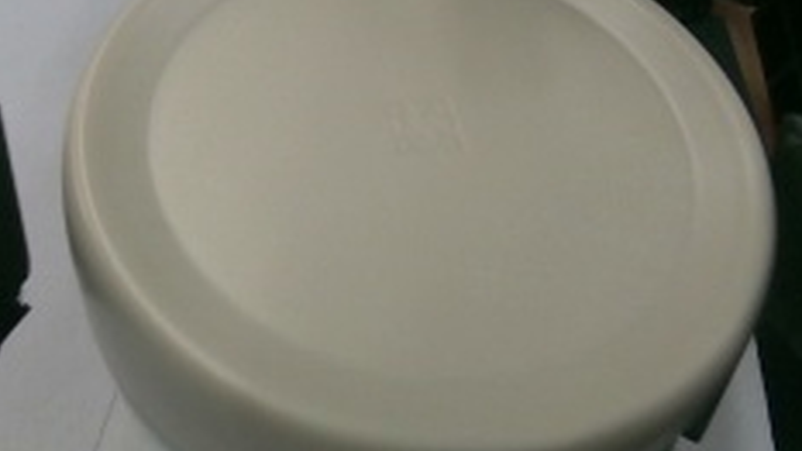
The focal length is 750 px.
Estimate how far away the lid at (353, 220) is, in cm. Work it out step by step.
Physical span ≈ 6.8 cm
Edge pixels: (70, 220), (772, 220)
Span in the image = 772 - 70 = 702 px
Distance = focal length · physical span / span in the image = 750 · 6.8 / 702 = 7.3 cm
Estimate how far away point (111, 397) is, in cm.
22.1
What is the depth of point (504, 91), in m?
0.08
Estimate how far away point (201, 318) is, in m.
0.07
